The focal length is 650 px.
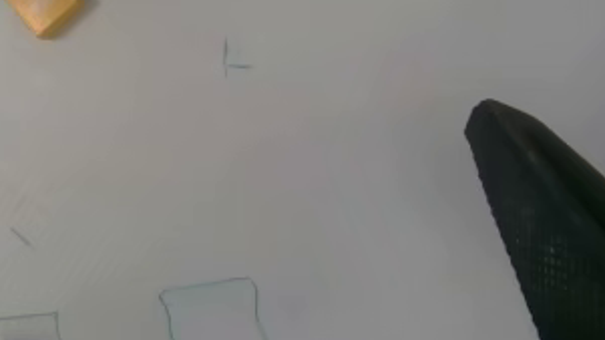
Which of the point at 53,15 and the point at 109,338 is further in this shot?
the point at 109,338

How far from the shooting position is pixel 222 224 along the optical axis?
33.3 centimetres

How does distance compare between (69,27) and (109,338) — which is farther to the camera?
(109,338)

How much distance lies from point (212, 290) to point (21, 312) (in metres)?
0.107

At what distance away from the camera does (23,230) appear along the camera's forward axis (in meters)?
0.331

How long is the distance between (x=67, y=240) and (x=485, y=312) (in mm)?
213

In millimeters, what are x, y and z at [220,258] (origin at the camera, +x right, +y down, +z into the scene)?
(-43, 45, 335)

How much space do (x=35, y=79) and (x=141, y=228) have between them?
96 millimetres

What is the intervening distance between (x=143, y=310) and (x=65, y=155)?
0.092m

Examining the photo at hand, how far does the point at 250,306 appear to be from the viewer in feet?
1.112

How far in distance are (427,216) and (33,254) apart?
0.668ft

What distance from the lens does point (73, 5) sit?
11.89 inches

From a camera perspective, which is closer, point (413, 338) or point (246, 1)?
point (246, 1)

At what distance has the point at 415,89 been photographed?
0.326 metres

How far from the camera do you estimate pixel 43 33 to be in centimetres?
30.4

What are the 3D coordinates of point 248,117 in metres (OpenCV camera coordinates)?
(-0.028, -0.026, 0.326)

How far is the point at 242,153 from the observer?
1.078 ft

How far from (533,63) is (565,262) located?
242mm

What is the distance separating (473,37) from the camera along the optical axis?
1.061 ft

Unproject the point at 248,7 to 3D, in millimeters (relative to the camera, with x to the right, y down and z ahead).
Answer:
(-27, -80, 319)

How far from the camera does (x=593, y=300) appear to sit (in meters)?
0.096
